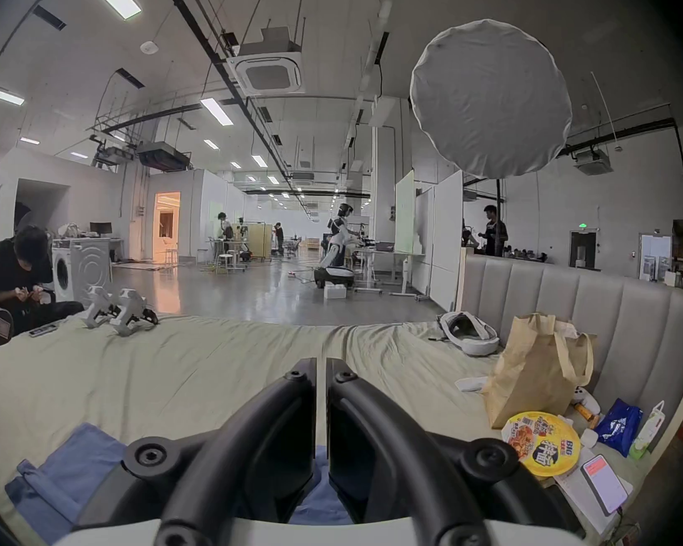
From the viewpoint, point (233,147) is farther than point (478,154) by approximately 5.46 metres.
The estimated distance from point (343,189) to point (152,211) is 6.15 metres.
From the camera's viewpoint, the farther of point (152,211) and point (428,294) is point (152,211).
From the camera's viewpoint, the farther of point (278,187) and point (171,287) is point (278,187).
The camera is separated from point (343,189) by 7.20 metres.
